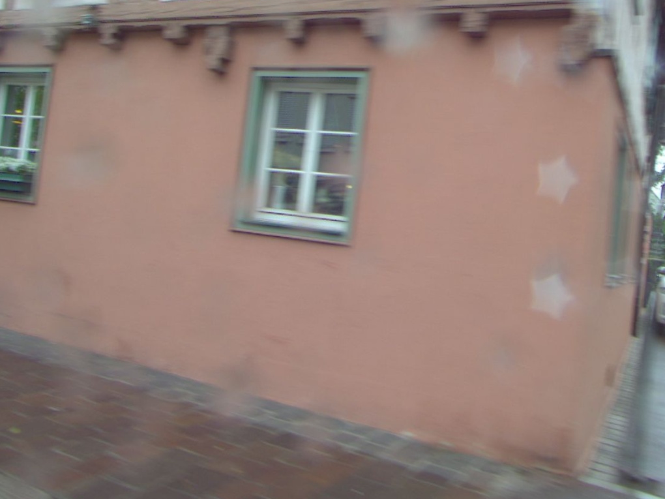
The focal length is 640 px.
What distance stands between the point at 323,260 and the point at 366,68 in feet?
4.75

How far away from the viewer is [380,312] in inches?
188

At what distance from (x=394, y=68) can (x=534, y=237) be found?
63.6 inches

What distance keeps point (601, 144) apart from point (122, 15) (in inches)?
169

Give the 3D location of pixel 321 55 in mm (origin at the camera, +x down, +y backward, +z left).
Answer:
(-1480, -5058, 81)

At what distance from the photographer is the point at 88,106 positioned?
20.5 feet

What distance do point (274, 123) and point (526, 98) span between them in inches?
85.5

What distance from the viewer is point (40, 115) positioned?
280 inches

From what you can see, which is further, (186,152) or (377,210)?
(186,152)

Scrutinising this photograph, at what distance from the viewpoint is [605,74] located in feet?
13.4

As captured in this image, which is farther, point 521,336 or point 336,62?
point 336,62

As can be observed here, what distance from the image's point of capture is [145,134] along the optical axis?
231 inches

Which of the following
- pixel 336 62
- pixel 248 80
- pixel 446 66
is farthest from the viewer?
pixel 248 80

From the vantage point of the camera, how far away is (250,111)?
5365 mm

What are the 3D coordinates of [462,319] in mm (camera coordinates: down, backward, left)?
(470, -4469, -915)

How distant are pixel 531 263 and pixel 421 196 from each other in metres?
0.92

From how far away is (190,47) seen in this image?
18.6ft

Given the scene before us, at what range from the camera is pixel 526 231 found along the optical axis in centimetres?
429

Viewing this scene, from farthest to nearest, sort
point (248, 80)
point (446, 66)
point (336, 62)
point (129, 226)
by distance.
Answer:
point (129, 226), point (248, 80), point (336, 62), point (446, 66)

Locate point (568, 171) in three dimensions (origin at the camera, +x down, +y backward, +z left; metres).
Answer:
(-0.50, -4.18, -1.58)

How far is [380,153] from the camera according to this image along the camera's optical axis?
4.81m

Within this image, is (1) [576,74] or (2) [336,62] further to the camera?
(2) [336,62]

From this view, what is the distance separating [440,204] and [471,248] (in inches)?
15.0
